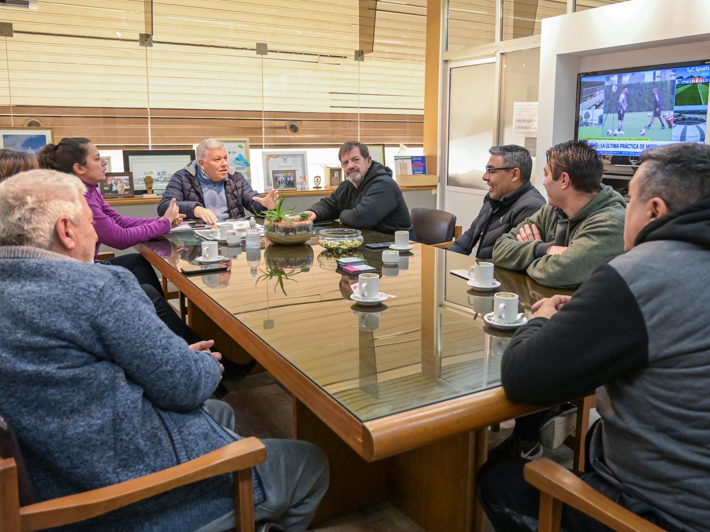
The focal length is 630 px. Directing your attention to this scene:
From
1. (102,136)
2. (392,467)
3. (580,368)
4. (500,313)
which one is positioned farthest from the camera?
(102,136)

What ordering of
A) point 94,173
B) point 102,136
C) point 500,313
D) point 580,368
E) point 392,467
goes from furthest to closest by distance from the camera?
point 102,136, point 94,173, point 392,467, point 500,313, point 580,368

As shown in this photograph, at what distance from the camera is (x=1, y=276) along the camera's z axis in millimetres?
1298

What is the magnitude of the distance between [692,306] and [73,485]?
1.31m

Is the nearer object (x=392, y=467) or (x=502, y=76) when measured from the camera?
(x=392, y=467)

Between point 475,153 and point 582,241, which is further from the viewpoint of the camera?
point 475,153

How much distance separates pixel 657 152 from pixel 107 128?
5.51 metres

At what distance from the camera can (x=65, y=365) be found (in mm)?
1265

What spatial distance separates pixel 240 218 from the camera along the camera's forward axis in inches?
174

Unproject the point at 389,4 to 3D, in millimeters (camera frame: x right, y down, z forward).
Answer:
(365, -2809, 6767)

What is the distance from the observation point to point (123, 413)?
1331mm

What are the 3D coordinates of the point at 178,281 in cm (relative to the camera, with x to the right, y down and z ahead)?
(-73, 6, 262)

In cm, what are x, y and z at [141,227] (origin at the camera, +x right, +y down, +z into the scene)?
(-117, -21, 348)

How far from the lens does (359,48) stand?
6.85 m

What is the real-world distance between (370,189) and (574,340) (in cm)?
283

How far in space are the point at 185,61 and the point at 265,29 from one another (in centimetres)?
87

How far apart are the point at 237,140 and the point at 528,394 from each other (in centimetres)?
542

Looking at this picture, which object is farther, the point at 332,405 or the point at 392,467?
the point at 392,467

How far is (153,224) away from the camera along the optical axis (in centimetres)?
351

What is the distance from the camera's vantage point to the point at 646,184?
139 cm

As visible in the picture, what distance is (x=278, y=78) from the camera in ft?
21.4

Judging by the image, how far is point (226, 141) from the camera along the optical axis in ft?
20.5

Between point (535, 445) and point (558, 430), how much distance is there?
9.2 inches
